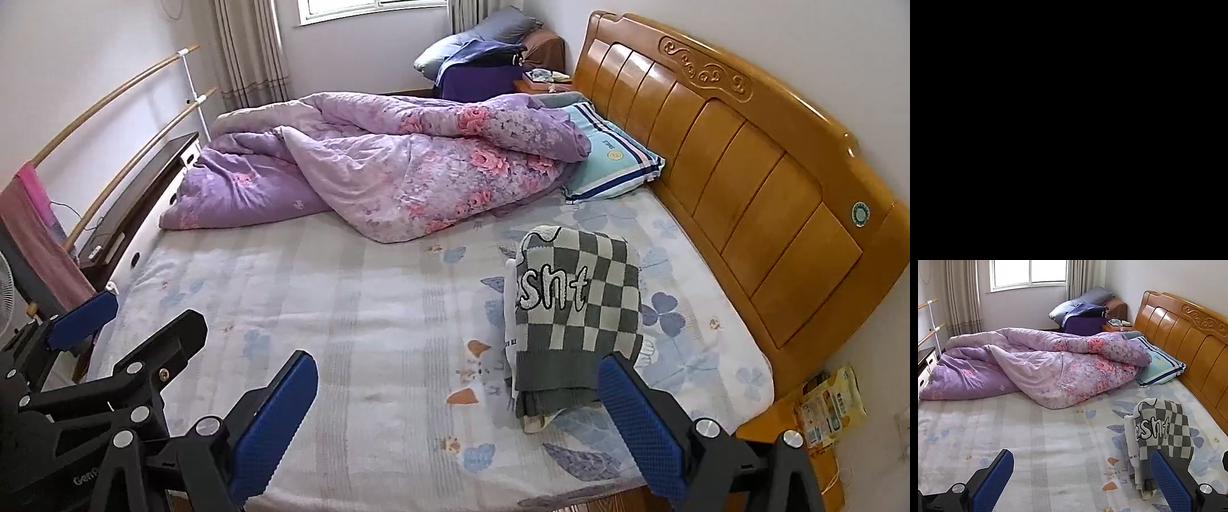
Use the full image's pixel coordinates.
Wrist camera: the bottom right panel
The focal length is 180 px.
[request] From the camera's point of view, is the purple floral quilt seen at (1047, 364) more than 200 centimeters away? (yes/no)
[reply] no
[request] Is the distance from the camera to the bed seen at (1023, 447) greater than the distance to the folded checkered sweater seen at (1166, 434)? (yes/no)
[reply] yes
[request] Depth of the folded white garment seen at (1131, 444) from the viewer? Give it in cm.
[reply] Approximately 67 centimeters.
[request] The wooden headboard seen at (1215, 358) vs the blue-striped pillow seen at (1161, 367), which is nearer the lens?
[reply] The wooden headboard, by the look of it.
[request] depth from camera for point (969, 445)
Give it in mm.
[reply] Point (969, 445) sits about 746 millimeters away.
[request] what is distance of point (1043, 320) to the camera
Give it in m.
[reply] I'd say 3.16 meters.
